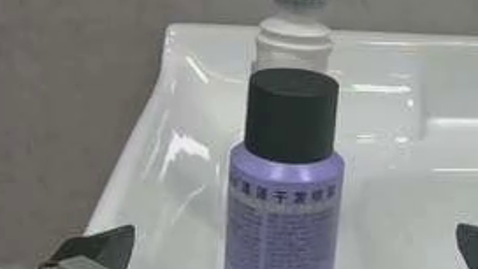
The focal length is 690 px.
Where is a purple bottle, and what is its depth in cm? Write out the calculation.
Pixel: (287, 171)
Opposite edges: (228, 181), (339, 188)
Span in the image = sqrt((339 - 228)^2 + (188 - 181)^2) = 111 px
True span ≈ 4.1 cm
Distance = focal length * true span / span in the image = 690 * 4.1 / 111 = 25.5 cm
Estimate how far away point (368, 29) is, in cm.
57.1
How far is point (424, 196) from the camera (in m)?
0.486
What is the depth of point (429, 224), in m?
0.484
